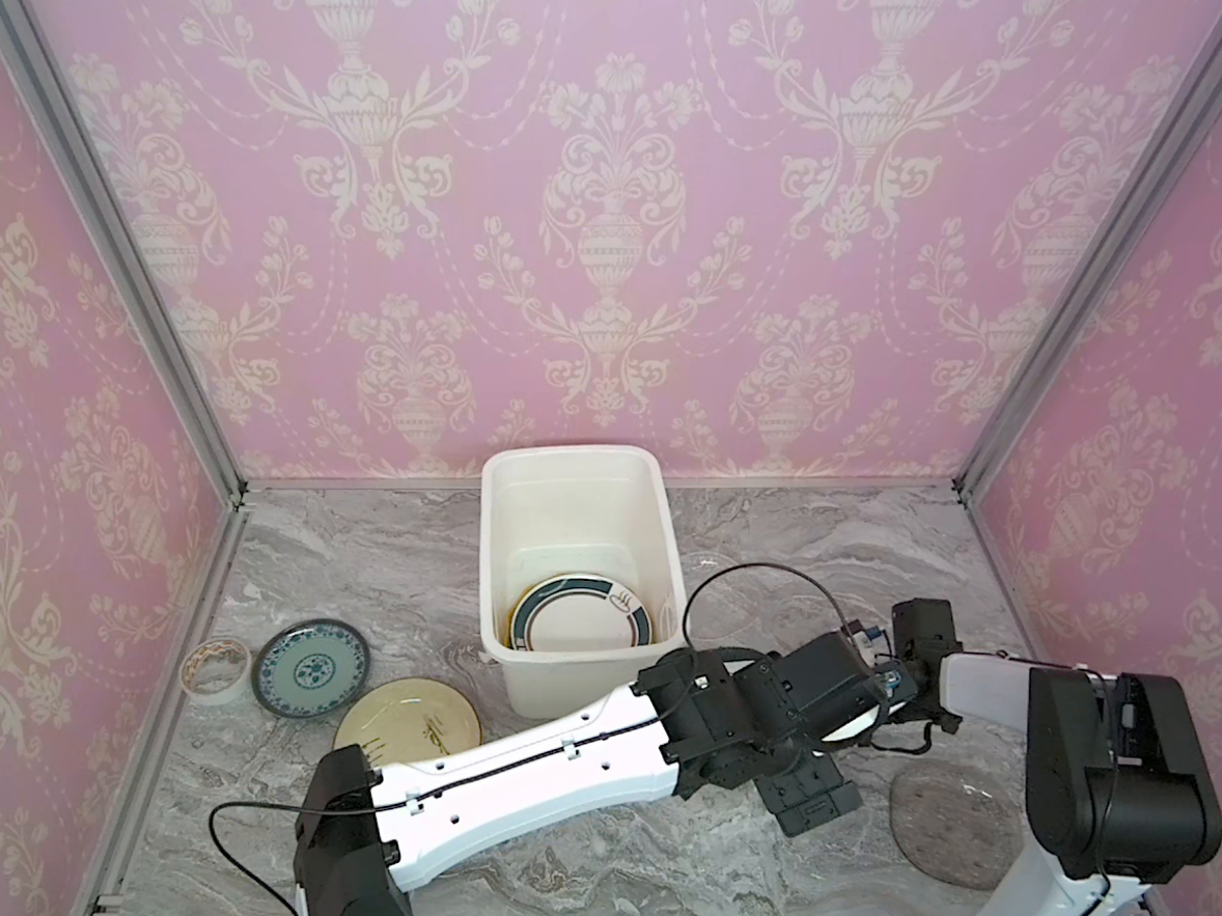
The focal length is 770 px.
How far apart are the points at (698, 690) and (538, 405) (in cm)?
73.7
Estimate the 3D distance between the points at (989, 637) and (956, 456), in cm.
33.3
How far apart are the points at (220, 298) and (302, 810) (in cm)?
77.6
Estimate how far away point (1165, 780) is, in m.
0.50
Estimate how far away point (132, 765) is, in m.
0.99
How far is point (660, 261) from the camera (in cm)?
97.8
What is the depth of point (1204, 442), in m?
0.83
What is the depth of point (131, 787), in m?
0.97
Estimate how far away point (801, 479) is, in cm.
128.0
